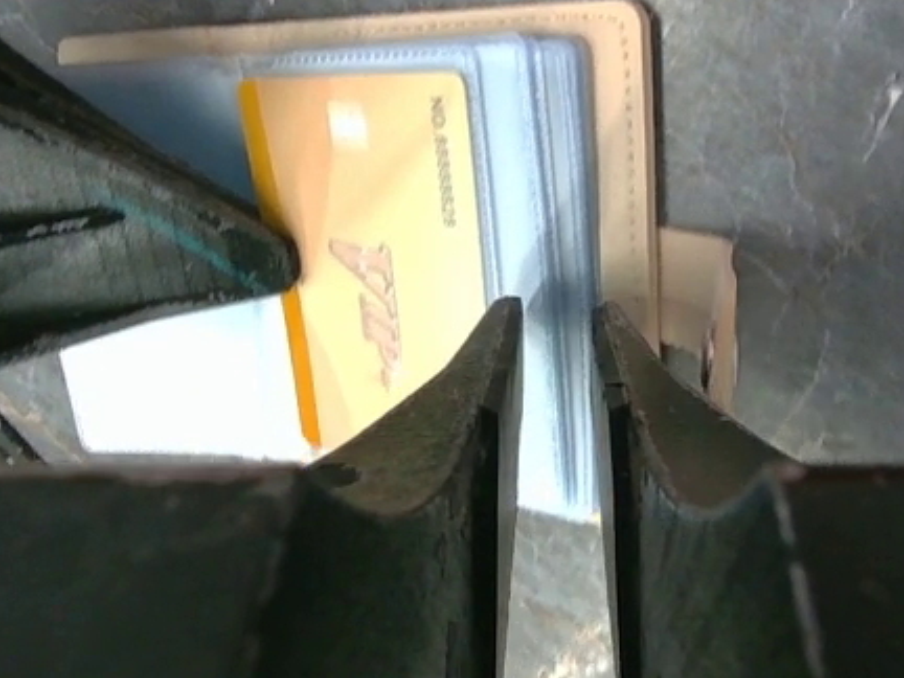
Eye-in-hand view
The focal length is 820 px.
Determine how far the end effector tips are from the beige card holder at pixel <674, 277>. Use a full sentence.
From the end effector fingertips to the beige card holder at pixel <674, 277> it is 2.3 cm.

